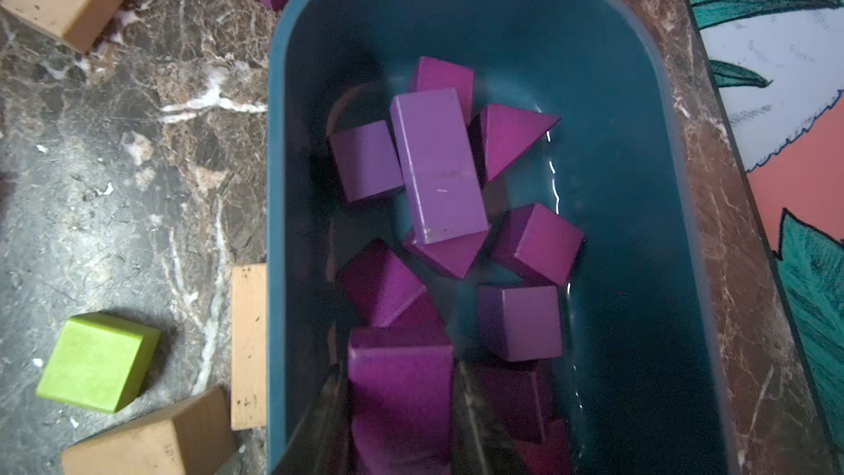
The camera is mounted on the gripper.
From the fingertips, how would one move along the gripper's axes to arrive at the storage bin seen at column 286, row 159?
Move the gripper 3.7 centimetres to the left, 5.4 centimetres up and 3.6 centimetres forward.
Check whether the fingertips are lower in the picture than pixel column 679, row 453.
No.
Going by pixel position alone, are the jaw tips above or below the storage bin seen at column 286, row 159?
In the shot, the jaw tips are below the storage bin seen at column 286, row 159.
